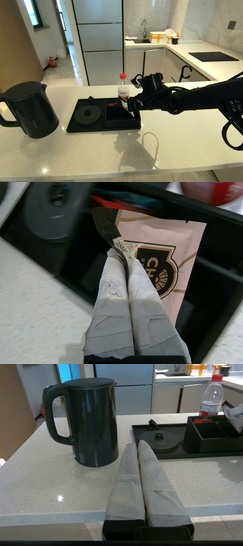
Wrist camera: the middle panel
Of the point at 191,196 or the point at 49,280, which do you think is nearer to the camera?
the point at 191,196

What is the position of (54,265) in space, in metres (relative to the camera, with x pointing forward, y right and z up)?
(0.270, -0.097, 0.011)

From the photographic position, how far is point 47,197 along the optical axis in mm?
285

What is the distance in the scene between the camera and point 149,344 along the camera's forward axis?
2.88 inches

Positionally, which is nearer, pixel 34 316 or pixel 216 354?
pixel 216 354

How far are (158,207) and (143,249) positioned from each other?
0.172ft

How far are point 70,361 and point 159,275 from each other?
0.559 ft

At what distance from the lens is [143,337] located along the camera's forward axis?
2.98 inches

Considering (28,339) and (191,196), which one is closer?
(191,196)

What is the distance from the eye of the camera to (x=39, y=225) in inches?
11.00

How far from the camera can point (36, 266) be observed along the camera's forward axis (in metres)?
0.286

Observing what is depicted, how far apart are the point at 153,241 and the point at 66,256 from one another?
108 mm

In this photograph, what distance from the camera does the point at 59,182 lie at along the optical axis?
0.281m

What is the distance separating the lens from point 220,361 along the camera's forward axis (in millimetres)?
190

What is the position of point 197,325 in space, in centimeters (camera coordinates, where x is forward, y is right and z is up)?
(20.4, 7.9, -5.5)

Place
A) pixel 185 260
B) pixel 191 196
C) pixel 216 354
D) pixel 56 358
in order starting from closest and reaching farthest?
pixel 185 260, pixel 191 196, pixel 216 354, pixel 56 358

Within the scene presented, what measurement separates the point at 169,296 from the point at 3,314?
0.264 m

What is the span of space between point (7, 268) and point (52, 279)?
0.094 m

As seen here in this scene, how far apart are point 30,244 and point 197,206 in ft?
0.824

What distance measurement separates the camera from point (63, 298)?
25.8 centimetres

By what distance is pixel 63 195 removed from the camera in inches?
10.88

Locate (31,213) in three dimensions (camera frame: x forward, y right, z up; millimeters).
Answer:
(288, -139, 92)

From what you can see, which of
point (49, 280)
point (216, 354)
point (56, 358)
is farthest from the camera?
point (49, 280)
